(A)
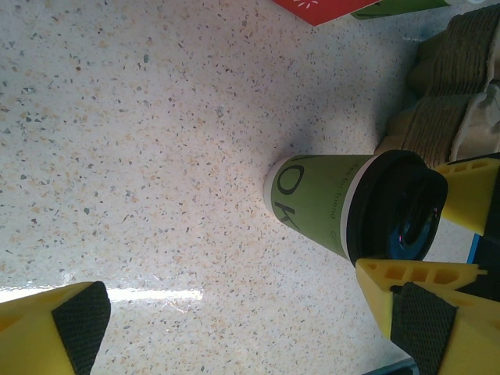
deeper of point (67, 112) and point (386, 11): Point (386, 11).
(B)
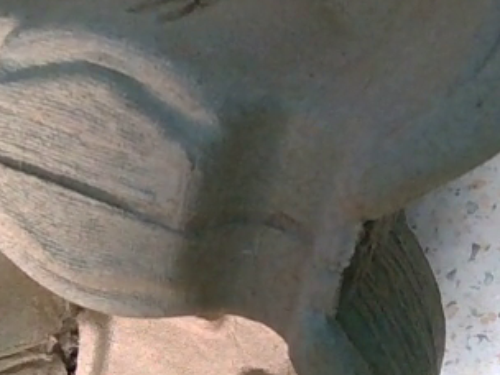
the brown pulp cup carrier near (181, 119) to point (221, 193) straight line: 1.0 cm.
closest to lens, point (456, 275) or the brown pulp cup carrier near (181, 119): The brown pulp cup carrier near (181, 119).
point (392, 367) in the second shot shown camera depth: 8.3 cm.
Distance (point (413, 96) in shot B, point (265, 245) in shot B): 2.5 cm.
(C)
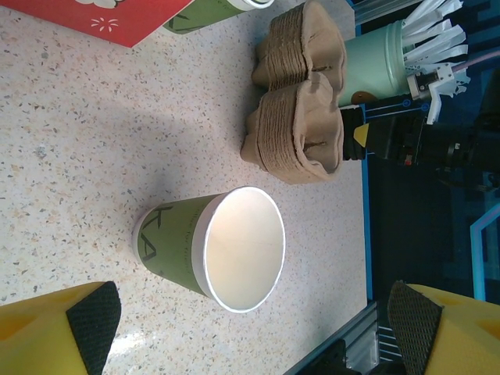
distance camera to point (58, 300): 7.6 cm.
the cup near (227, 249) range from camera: 27.1 cm.
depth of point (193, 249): 19.1 cm.
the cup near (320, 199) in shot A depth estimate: 20.6 cm.
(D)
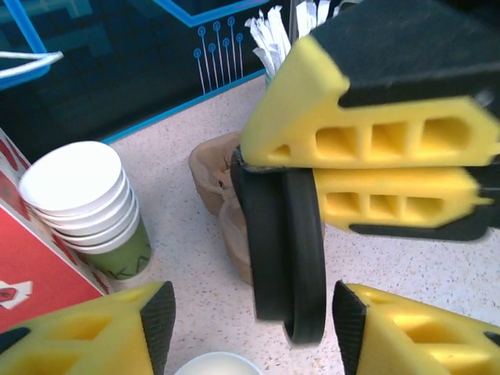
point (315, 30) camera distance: 8.5 cm.
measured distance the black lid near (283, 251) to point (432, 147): 4.8 cm.
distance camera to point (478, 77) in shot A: 30.1 cm.
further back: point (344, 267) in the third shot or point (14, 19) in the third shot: Point (344, 267) in the third shot.
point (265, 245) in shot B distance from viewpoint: 7.8 cm.
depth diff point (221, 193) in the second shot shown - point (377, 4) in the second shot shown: -2.5 cm.
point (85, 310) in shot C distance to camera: 7.6 cm.
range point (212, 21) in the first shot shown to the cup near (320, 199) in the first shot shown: 15.0 cm.
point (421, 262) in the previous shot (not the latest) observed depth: 68.6 cm.
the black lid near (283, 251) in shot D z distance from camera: 9.1 cm.
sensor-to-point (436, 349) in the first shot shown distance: 7.5 cm.
